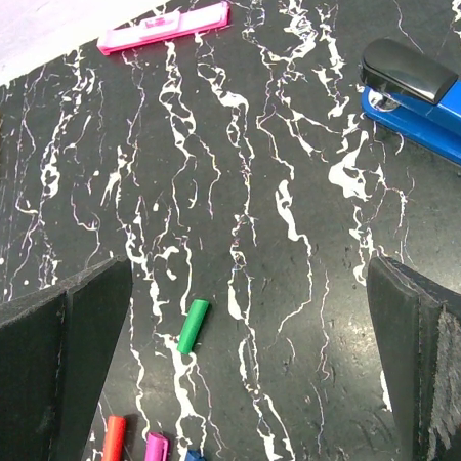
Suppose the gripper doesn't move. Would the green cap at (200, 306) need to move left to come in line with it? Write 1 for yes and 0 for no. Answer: 0
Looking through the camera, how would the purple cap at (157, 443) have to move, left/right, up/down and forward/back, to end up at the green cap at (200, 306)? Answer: 2.7 cm right, 9.2 cm up, 2.3 cm forward
